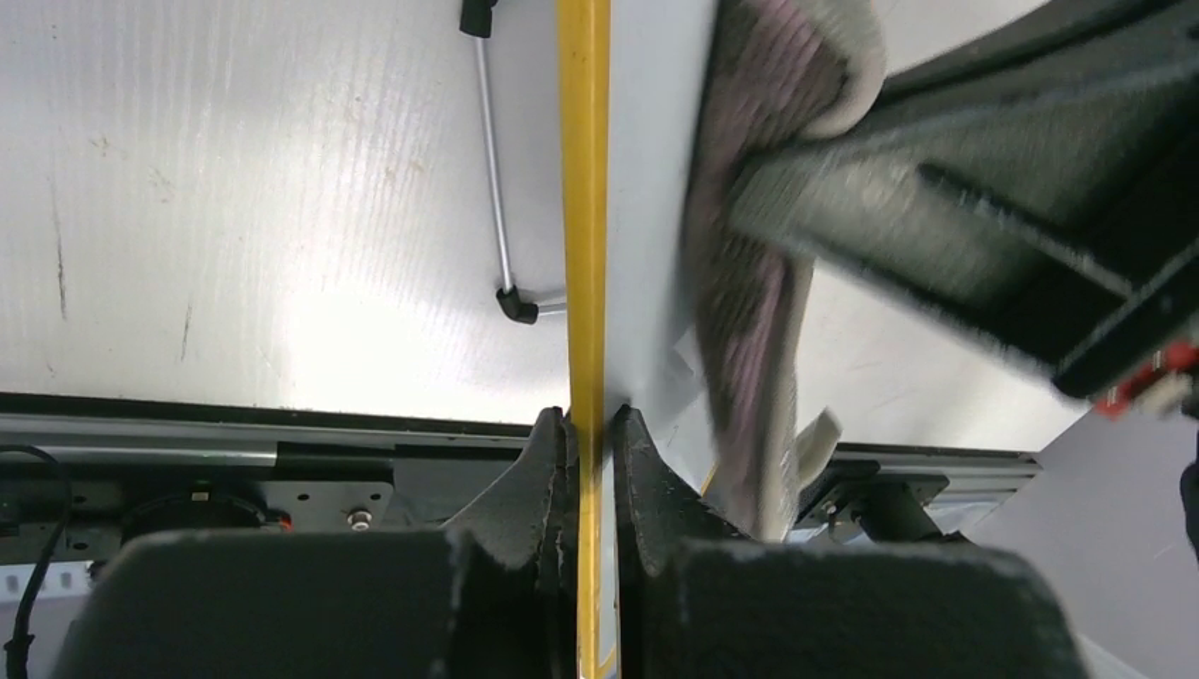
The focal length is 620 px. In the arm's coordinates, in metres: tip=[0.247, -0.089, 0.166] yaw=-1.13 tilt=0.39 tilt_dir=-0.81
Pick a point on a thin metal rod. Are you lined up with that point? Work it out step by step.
Thin metal rod: pixel (481, 43)
Going straight down, the gripper lands at: (475, 160)
Offset right in the picture ≈ 0.009 m
Offset up in the picture ≈ 0.044 m
Picture right, in the arm's axes = (cos(yaw), sin(yaw)) = (cos(-1.13), sin(-1.13)) = (0.427, -0.904)
Picture up, in the arm's axes = (-sin(yaw), cos(yaw)) = (0.904, 0.427)
Move = offset right × picture right + offset up × picture up = 0.009 × (0.427, -0.904) + 0.044 × (0.904, 0.427) = (0.044, 0.011) m
Target = tip + move = (0.247, -0.089) + (0.044, 0.011) = (0.291, -0.078) m
Length of the move = √(0.044² + 0.011²) = 0.045 m
Lined up (within 0.02 m)? 0.045 ≥ 0.02, so no
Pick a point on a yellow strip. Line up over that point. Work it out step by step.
Yellow strip: pixel (588, 201)
Going straight down, the gripper lands at: (475, 160)
Offset right in the picture ≈ -0.006 m (measured parallel to the ground, though from here the point appears right of the landing spot)
Offset up in the picture ≈ 0.068 m (measured parallel to the ground, though from here the point appears below the landing spot)
Picture right, in the arm's axes = (cos(yaw), sin(yaw)) = (cos(-1.13), sin(-1.13)) = (0.427, -0.904)
Picture up, in the arm's axes = (-sin(yaw), cos(yaw)) = (0.904, 0.427)
Move = offset right × picture right + offset up × picture up = -0.006 × (0.427, -0.904) + 0.068 × (0.904, 0.427) = (0.059, 0.034) m
Target = tip + move = (0.247, -0.089) + (0.059, 0.034) = (0.306, -0.055) m
Length of the move = √(0.059² + 0.034²) = 0.068 m
Lined up before moving (within 0.02 m)? 0.068 ≥ 0.02, so no
